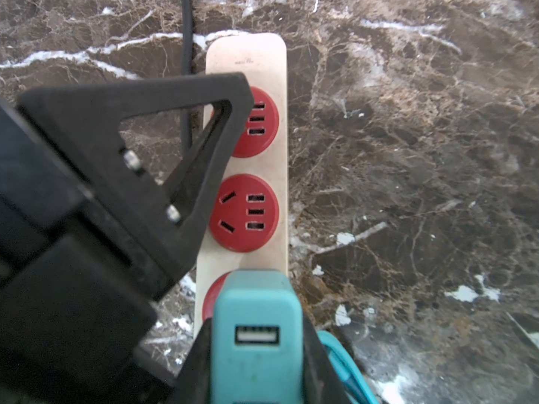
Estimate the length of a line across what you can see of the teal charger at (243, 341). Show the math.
Real size ≈ 2.5 cm
Edge pixels: (212, 341), (302, 341)
Size in the image = 302 - 212 = 90 px
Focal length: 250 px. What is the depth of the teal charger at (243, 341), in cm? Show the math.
Distance from the camera = focal length × real size / size in the image = 250 × 2.5 / 90 = 6.9 cm
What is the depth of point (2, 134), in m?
0.038
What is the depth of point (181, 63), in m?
0.180
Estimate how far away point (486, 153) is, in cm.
13.7
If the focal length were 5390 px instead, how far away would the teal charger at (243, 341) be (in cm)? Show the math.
Distance from the camera = focal length × real size / size in the image = 5390 × 2.5 / 90 = 149.7 cm
